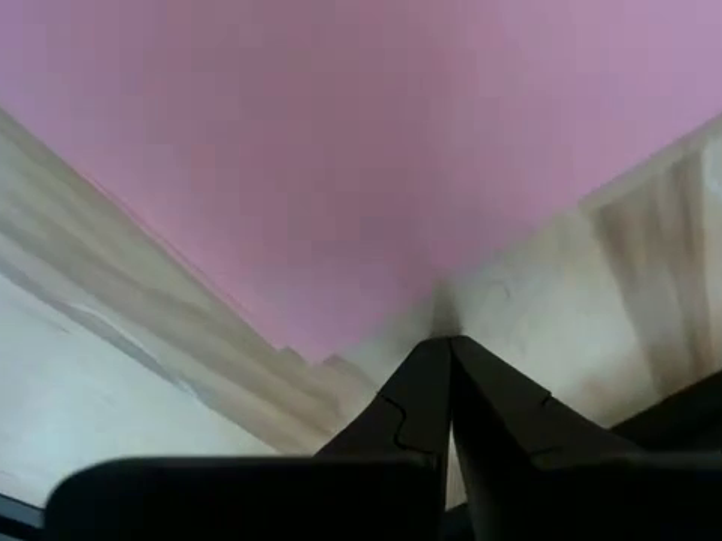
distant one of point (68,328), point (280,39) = point (68,328)
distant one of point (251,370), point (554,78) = point (251,370)
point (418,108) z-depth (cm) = 8
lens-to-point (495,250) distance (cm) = 9
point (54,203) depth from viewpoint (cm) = 8
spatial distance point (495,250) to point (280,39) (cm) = 5
